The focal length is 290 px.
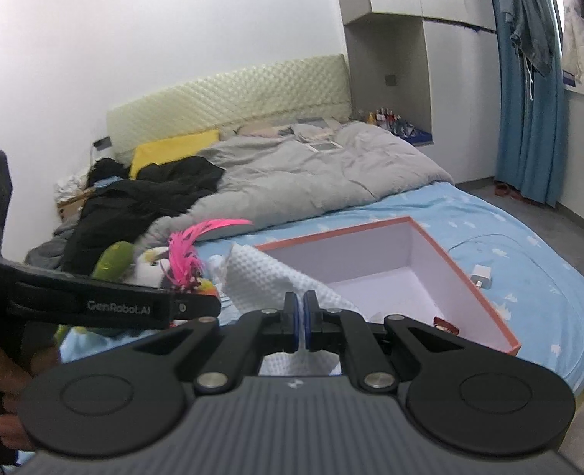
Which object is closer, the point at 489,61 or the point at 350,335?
the point at 350,335

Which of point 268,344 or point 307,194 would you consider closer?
point 268,344

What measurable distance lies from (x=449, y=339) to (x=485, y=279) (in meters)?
0.490

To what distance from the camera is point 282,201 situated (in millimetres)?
746

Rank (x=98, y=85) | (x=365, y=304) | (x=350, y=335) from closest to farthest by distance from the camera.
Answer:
(x=350, y=335) < (x=365, y=304) < (x=98, y=85)

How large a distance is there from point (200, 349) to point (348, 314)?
2.07 inches

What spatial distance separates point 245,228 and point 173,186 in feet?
0.972

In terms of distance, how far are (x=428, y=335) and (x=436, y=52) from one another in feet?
6.375

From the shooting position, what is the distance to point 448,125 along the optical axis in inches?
63.80

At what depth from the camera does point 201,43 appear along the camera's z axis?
1586 millimetres

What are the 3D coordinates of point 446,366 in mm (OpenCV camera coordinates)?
(37, 31, 56)

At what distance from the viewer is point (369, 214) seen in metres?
0.744

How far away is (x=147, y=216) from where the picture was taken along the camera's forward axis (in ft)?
2.406

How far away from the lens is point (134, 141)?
1761 millimetres

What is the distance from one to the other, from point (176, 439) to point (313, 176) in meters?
0.821

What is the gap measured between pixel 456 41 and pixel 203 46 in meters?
1.727

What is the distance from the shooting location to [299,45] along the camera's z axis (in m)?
1.684

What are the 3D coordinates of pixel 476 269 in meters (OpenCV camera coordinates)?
(0.356, 0.063, 0.465)

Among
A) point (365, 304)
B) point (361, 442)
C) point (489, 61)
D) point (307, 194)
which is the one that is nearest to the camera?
point (361, 442)

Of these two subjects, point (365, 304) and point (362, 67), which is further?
point (362, 67)

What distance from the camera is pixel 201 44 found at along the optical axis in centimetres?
158.8

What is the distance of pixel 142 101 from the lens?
165.5 cm

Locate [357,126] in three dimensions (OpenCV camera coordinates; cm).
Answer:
(31.3, -53.5, 127.8)
